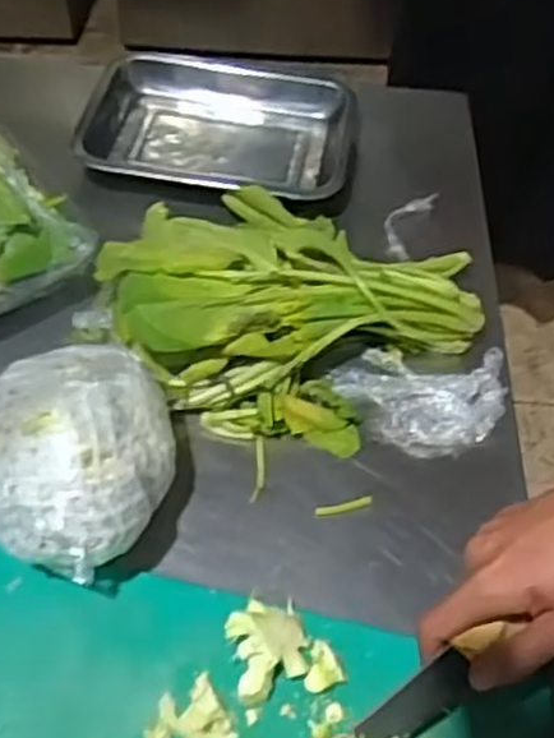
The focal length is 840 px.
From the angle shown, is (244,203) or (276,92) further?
(276,92)

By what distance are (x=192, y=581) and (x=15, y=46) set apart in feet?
6.36

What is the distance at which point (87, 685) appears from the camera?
20.05 inches

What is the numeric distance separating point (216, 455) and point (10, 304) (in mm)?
201

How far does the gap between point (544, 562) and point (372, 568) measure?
163 mm

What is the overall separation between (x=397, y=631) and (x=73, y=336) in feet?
1.06

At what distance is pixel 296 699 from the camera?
1.673ft

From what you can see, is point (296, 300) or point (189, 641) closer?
point (189, 641)

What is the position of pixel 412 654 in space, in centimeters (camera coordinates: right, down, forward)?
(8.6, 18.0, 53.1)

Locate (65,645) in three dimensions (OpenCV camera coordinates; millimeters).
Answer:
(-132, 172, 524)

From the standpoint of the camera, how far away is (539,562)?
0.44 metres

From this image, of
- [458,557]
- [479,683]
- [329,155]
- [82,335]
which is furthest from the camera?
[329,155]

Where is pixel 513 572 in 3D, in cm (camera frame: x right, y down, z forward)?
(12.4, 10.7, 44.2)

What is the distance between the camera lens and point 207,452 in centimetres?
63.0

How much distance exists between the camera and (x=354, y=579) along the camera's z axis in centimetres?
57.4

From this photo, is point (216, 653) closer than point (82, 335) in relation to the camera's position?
Yes

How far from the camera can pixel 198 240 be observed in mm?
673

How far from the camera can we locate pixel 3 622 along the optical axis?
530mm

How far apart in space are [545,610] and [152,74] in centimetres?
64.9

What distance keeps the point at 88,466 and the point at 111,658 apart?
0.12 meters

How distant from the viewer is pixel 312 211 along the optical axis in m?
0.76

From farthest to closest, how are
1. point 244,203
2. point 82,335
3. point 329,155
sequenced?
1. point 329,155
2. point 244,203
3. point 82,335

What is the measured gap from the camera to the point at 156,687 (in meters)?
0.51
